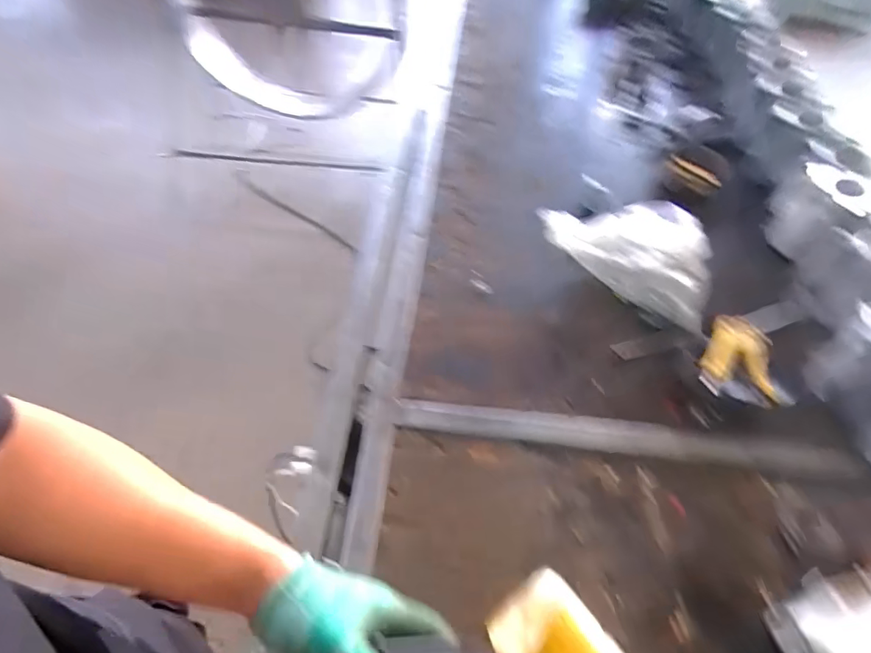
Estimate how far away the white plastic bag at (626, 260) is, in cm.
82.6
